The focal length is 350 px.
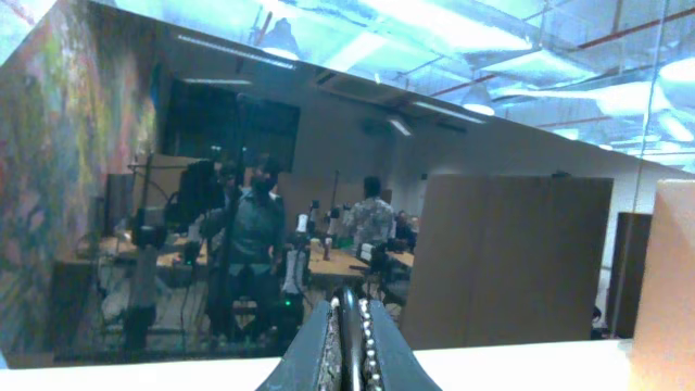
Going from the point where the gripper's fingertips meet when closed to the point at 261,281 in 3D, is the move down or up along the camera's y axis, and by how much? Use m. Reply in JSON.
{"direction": "down", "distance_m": 0.088}

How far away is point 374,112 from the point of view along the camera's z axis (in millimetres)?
547

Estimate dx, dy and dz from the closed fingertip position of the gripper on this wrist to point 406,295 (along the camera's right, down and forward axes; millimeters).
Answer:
(96, 135, 499)

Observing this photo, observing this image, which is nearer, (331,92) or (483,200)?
(331,92)

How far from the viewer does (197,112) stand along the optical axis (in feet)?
1.48

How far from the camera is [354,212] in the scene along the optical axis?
54.6cm

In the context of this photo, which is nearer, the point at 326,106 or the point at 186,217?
the point at 186,217

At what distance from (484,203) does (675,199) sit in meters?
0.45

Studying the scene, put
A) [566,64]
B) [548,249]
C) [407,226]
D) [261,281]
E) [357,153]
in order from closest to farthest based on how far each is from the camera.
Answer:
[261,281]
[357,153]
[407,226]
[548,249]
[566,64]

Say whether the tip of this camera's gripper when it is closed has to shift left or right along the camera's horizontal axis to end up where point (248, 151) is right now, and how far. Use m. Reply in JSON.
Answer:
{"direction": "left", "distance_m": 0.137}

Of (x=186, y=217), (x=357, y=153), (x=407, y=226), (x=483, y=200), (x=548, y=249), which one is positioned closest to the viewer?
(x=186, y=217)

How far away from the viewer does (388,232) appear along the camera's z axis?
0.57 m

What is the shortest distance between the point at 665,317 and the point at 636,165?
0.33 metres

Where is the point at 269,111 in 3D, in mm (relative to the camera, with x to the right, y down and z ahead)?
(-111, -117, 487)

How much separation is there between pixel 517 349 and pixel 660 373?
31.8 centimetres

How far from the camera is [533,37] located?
2.25m

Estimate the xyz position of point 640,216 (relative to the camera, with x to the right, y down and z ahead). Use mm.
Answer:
(651, 47, 783)

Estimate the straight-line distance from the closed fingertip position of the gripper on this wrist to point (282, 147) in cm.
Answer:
42.4

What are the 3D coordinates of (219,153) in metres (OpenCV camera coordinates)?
(-0.172, -0.056, 0.465)

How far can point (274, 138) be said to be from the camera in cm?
49.1

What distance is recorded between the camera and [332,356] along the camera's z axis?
0.263 feet

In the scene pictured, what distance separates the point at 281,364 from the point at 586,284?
90.0cm

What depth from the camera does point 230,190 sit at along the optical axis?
474 mm

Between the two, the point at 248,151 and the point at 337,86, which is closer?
the point at 248,151

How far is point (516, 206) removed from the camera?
2.219ft

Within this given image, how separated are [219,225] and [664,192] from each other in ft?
2.94

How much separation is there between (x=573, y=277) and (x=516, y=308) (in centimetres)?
17.1
